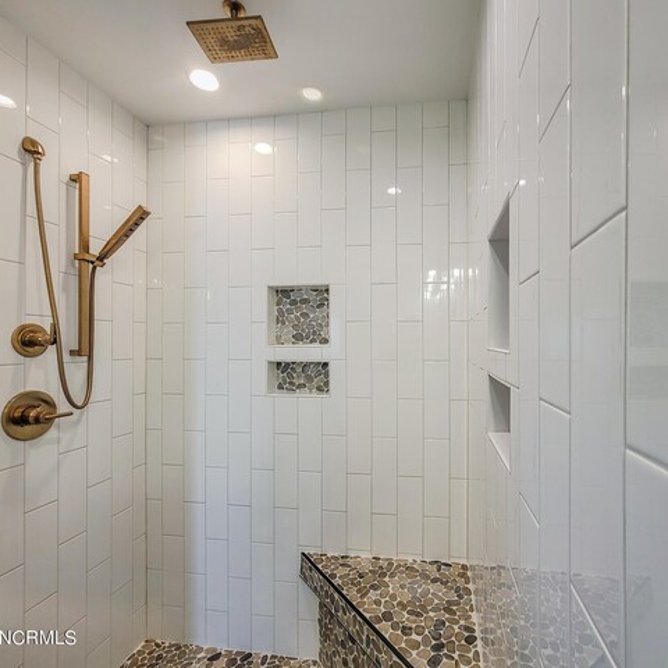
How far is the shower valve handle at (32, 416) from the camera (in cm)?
132.4
